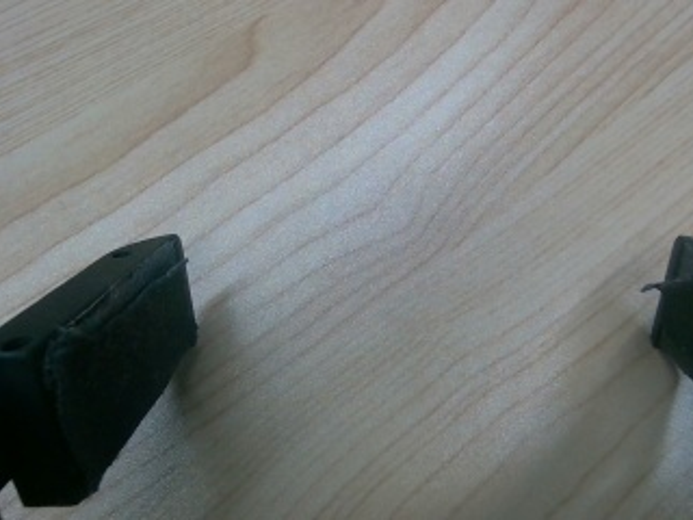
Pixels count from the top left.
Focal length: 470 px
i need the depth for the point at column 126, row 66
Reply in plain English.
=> From the look of it, the point at column 126, row 66 is 5.1 inches from the camera.
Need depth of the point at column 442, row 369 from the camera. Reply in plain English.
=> The image puts the point at column 442, row 369 at a depth of 3.7 inches.
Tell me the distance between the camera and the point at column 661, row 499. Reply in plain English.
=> The range from the camera to the point at column 661, row 499 is 3.1 inches.
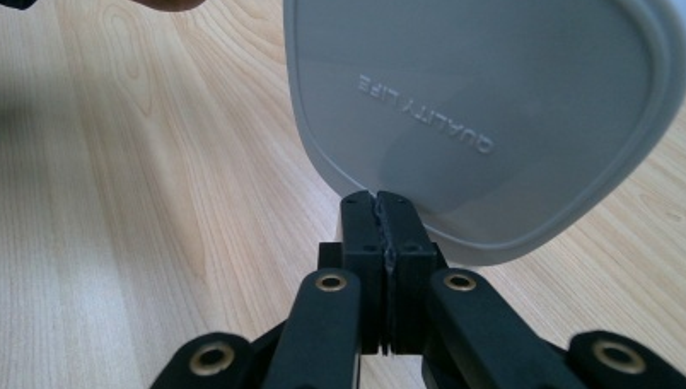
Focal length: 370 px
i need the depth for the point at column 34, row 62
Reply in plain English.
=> From the look of it, the point at column 34, row 62 is 11.7 inches from the camera.
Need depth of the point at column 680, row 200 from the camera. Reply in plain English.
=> The image puts the point at column 680, row 200 at a depth of 10.6 inches.
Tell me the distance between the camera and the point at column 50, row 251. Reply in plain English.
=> The range from the camera to the point at column 50, row 251 is 7.9 inches.
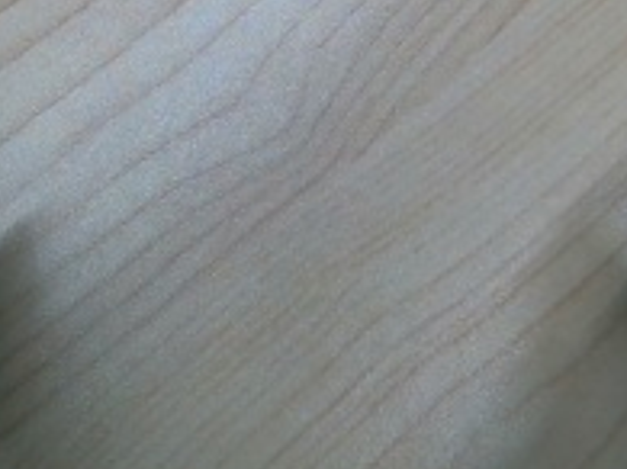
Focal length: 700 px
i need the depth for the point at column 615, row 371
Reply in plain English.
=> From the look of it, the point at column 615, row 371 is 3.9 inches from the camera.
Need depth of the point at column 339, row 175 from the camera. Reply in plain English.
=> The image puts the point at column 339, row 175 at a depth of 4.1 inches.
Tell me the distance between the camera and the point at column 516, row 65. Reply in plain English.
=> The range from the camera to the point at column 516, row 65 is 4.4 inches.
